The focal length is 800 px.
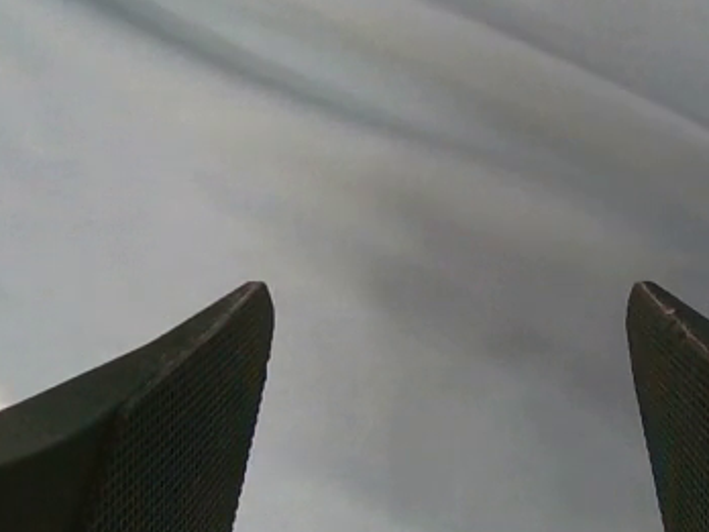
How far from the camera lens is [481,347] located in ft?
0.649

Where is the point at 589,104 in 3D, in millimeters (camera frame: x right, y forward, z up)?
(54, 177, 37)

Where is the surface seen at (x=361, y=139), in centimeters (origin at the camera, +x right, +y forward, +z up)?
(0.2, 20.4, 3.2)

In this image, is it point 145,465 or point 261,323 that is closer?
point 145,465

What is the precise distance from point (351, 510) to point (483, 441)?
0.143 feet

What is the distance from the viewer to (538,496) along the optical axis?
0.646 feet

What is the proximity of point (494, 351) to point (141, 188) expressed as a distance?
0.365ft

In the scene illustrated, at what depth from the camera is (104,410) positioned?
0.092 m

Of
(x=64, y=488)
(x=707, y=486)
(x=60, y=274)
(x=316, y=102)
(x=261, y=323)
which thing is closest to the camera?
(x=64, y=488)

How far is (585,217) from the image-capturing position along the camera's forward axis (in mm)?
182

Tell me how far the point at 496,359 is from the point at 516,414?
0.014m

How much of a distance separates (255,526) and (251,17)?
0.460 ft

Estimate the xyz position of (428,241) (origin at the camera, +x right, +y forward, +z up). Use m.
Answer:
(0.019, 0.200, 0.006)

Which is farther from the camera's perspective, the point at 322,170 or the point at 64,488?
the point at 322,170

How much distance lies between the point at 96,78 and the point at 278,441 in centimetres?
11.6

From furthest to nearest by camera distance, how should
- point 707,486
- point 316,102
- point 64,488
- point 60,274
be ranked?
1. point 60,274
2. point 316,102
3. point 707,486
4. point 64,488

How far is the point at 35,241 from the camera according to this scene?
25.6 cm

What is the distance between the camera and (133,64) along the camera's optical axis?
23.2 centimetres

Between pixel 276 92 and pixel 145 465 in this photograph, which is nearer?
pixel 145 465

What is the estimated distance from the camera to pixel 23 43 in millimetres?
248

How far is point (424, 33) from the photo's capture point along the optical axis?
0.192 m

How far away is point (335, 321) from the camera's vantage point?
0.215m

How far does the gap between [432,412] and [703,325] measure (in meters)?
0.101
